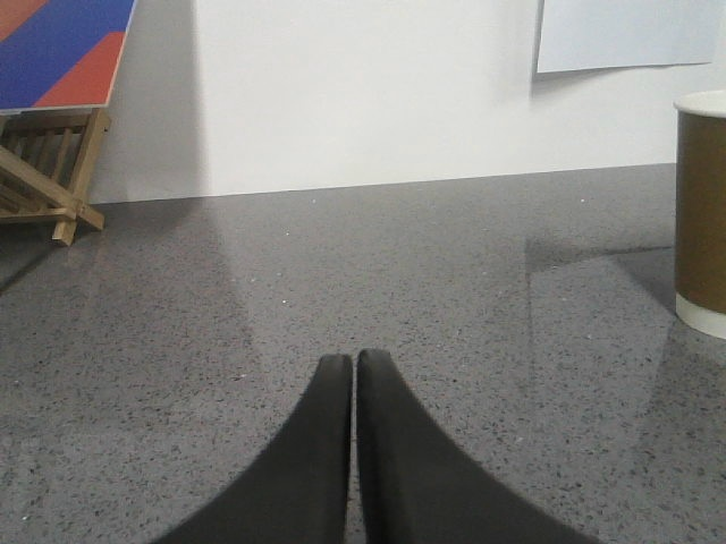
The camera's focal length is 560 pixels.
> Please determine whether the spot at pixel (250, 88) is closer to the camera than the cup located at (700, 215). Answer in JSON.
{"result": false}
